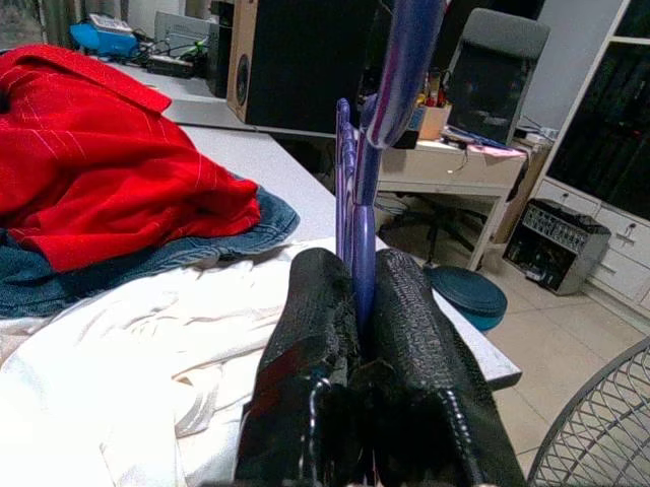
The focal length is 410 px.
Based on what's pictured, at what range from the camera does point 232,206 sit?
0.355 m

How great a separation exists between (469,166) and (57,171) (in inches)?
42.70

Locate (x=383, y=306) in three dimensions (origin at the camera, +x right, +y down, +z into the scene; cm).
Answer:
(1.1, 1.2, 7.3)

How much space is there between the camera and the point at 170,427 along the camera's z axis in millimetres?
216

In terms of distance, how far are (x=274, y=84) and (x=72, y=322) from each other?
747 mm

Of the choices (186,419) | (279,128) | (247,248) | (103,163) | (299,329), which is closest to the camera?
(299,329)

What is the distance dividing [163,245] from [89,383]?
111mm

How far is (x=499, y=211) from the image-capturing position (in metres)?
1.320

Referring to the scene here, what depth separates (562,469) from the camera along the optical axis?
11.15 inches

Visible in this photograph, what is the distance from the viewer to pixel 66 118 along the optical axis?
0.910 feet

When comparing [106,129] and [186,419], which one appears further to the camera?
[106,129]

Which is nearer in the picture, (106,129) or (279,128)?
(106,129)

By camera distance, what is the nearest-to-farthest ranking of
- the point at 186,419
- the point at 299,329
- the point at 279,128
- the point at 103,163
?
the point at 299,329
the point at 186,419
the point at 103,163
the point at 279,128

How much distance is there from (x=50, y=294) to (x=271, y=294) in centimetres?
14.3

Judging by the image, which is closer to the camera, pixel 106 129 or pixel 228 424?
pixel 228 424

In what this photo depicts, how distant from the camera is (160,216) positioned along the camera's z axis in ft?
0.952

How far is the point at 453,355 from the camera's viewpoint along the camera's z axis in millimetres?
63

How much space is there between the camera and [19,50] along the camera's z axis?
0.983 feet

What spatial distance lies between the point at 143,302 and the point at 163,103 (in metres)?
0.183

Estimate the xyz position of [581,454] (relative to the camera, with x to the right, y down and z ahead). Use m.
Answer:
(0.172, 0.143, 0.272)

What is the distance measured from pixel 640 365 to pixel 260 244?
29.5 cm

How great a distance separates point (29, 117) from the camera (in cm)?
27.2

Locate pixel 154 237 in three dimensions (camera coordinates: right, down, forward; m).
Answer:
(-0.118, -0.002, 0.287)
